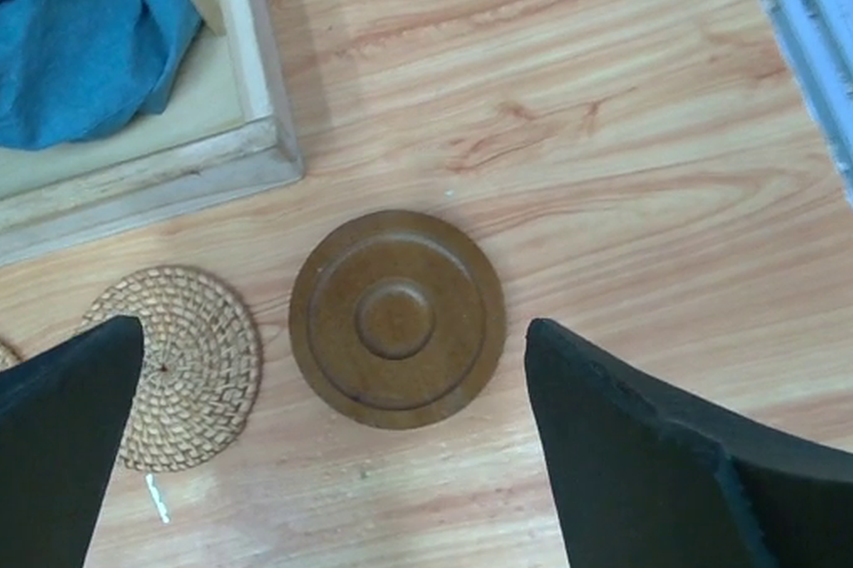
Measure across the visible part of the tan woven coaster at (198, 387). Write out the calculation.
Real size ≈ 10.4 cm
Edges: (154, 269), (205, 460)
Size in pixels = √((205 - 154)² + (460 - 269)²) = 198 px
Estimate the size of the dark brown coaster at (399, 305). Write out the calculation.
Real size ≈ 10.8 cm
Edges: (398, 211), (398, 428)
Size in pixels = 428 - 211 = 217 px
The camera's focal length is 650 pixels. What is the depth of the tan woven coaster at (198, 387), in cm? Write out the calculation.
Depth = focal length · real size / size in pixels = 650 · 10.4 / 198 = 34.1 cm
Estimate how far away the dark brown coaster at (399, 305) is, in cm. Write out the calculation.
Depth = focal length · real size / size in pixels = 650 · 10.8 / 217 = 32.4 cm
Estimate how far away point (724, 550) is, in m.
0.07
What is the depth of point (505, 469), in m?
0.31
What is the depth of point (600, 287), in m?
0.32
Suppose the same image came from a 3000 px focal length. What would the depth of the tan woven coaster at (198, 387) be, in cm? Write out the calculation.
Depth = focal length · real size / size in pixels = 3000 · 10.4 / 198 = 157.6 cm
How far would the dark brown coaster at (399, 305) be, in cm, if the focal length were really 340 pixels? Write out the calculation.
Depth = focal length · real size / size in pixels = 340 · 10.8 / 217 = 16.9 cm
